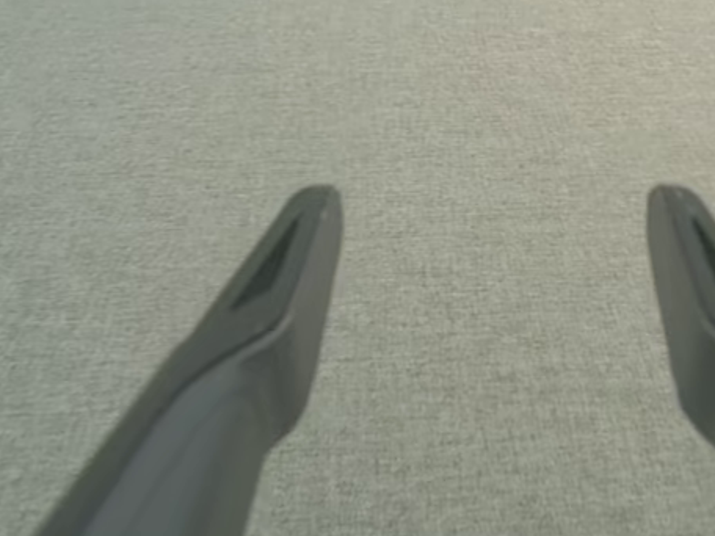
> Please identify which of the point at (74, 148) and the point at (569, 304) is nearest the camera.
The point at (569, 304)
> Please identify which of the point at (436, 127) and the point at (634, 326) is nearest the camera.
The point at (634, 326)
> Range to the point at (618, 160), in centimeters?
~25.2 centimeters
